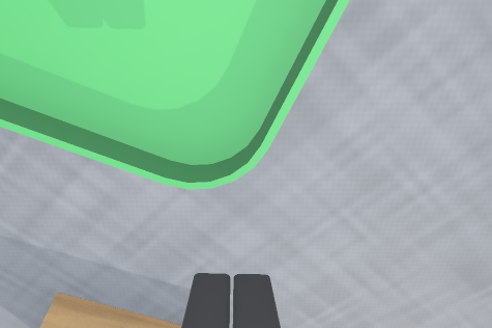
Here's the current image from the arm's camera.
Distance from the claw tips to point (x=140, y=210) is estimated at 4.5 centimeters.
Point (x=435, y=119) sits 6.9 centimeters from the gripper's fingertips.
